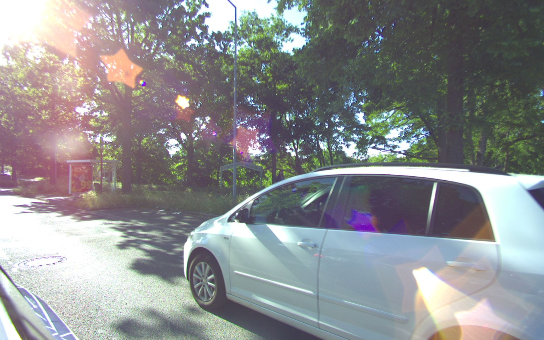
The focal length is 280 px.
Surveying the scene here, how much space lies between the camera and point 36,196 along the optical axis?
20.4 metres

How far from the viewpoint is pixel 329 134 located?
1574 centimetres

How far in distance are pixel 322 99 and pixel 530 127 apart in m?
30.7

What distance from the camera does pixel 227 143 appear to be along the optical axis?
18.9 m

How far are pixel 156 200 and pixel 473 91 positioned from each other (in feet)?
40.2

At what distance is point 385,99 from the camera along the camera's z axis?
321 inches

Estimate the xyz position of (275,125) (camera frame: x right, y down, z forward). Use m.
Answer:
(0.20, -2.25, 14.79)

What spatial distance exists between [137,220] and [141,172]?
81.1 feet

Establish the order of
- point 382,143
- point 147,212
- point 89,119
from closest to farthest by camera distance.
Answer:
point 147,212 → point 382,143 → point 89,119

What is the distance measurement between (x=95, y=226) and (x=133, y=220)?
4.25ft

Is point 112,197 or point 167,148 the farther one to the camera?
point 167,148

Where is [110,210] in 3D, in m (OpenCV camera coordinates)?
(-7.13, 1.72, 12.40)

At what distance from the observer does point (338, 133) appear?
75.9 feet

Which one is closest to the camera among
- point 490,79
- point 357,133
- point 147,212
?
point 490,79

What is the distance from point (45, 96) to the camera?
1340 cm

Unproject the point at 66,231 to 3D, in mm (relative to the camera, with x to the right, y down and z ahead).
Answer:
(-5540, 1623, 7585)

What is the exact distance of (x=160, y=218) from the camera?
10.1 m

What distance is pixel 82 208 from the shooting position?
12.8m

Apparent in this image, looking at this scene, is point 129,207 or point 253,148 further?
point 253,148

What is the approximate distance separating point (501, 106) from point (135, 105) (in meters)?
17.7

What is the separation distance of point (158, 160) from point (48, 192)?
1266 centimetres

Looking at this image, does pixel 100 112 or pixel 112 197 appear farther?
pixel 100 112

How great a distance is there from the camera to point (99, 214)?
11.4 meters
